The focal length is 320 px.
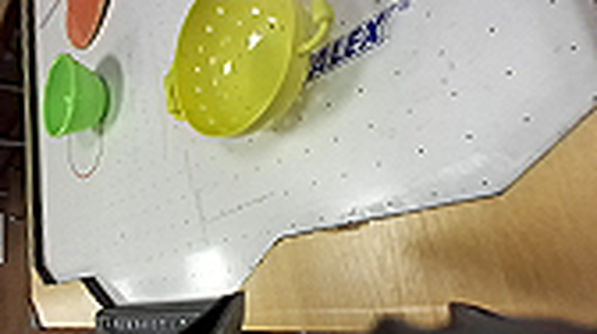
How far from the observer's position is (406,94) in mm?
200

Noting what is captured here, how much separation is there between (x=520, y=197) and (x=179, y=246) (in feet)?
1.015

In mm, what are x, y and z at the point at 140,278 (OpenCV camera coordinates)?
(-192, 137, 391)

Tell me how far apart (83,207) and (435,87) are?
528 millimetres

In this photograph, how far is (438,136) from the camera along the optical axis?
7.35 inches

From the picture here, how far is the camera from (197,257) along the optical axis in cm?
32.3

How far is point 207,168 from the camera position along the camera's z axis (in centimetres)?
31.8

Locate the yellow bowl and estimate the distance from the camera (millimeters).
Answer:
[236, 65], 277 millimeters

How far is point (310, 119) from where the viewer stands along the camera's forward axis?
0.800 ft

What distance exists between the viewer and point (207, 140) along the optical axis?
0.320 metres

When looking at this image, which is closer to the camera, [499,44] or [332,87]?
[499,44]

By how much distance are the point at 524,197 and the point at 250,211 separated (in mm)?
198

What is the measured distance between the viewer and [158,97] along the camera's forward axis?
1.257 ft

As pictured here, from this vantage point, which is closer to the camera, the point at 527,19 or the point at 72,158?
the point at 527,19

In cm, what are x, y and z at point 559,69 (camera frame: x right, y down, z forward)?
(12.5, -4.7, 15.4)

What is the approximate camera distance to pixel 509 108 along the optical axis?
16.6 centimetres

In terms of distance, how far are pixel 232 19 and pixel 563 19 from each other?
0.717 feet

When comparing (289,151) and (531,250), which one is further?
(289,151)
